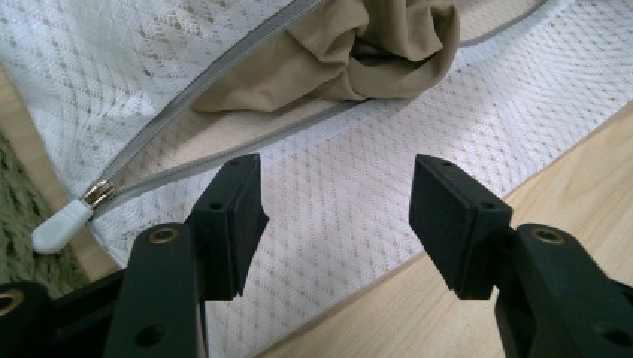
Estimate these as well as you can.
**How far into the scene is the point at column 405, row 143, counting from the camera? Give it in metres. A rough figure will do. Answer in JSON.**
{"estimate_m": 0.16}

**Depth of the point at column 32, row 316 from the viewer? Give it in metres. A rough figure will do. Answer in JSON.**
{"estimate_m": 0.05}

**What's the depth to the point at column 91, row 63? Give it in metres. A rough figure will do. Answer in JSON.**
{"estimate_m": 0.12}

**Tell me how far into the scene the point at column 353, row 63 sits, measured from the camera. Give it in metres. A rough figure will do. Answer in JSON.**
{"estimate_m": 0.16}

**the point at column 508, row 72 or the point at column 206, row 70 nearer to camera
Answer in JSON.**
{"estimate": "point at column 206, row 70"}

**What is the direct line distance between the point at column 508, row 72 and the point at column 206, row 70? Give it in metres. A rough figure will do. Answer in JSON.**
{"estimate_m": 0.17}

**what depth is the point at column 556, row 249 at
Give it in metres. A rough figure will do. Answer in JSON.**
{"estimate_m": 0.07}

